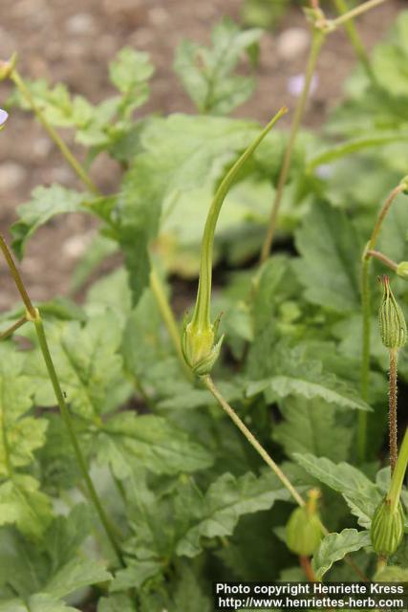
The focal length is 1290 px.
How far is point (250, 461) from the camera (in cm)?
46.4
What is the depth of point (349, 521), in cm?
43.1
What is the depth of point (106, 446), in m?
0.431
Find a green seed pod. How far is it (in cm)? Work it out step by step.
Pixel: (305, 527)
Opposite edges: (300, 554), (312, 489)
Size in pixels = √((312 - 300)² + (554 - 489)²) = 66 px
Real size ≈ 1.6 cm
Depth = focal length × real size / size in pixels = 1290 × 1.6 / 66 = 31.3 cm
